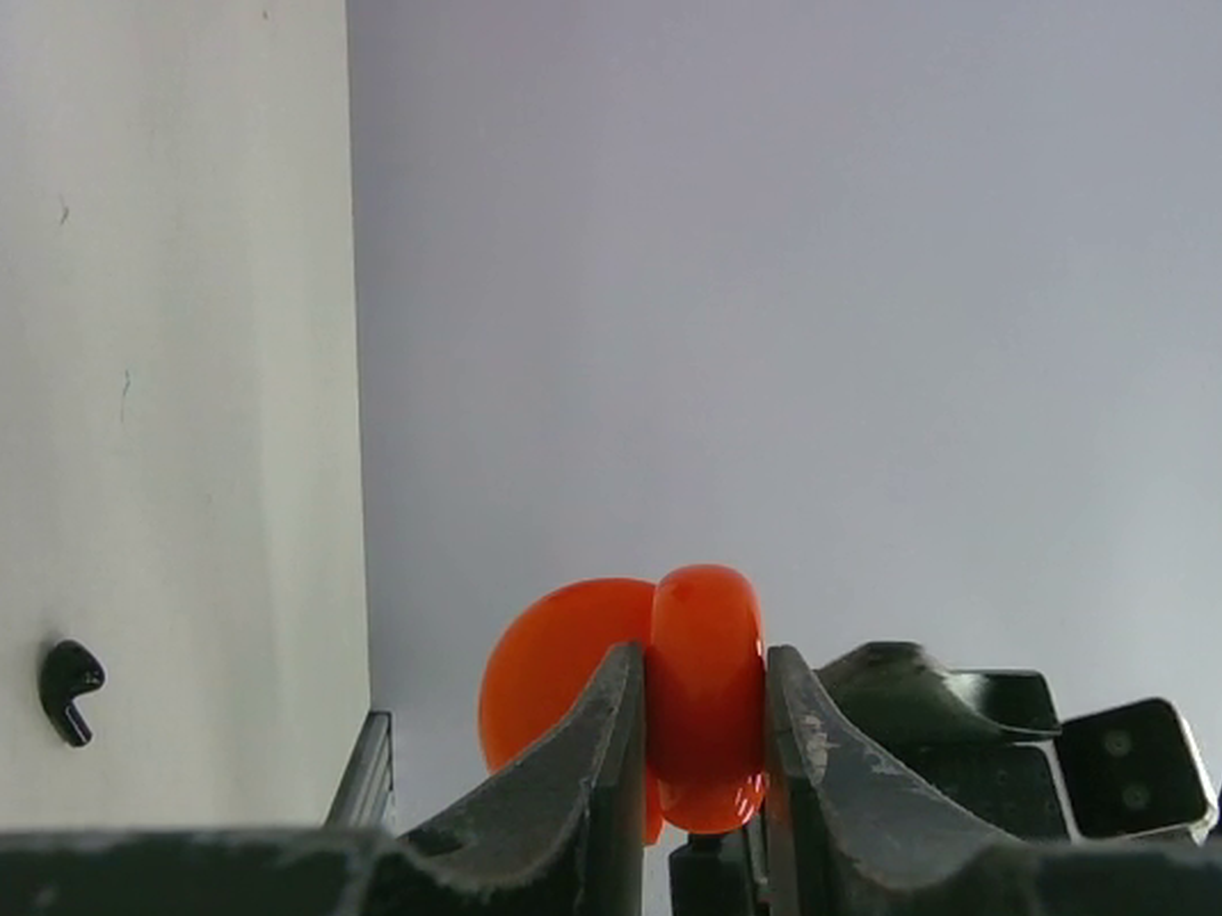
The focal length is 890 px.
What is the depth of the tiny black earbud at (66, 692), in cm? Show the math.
True size: about 2.6 cm
Edges: (57, 733), (79, 642)
Apparent size = sqrt((79 - 57)^2 + (733 - 642)^2) = 94 px
Depth = focal length * true size / apparent size = 890 * 2.6 / 94 = 24.6 cm
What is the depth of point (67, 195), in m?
0.25
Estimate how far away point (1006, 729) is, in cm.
26.0
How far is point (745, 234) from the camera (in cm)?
71.3
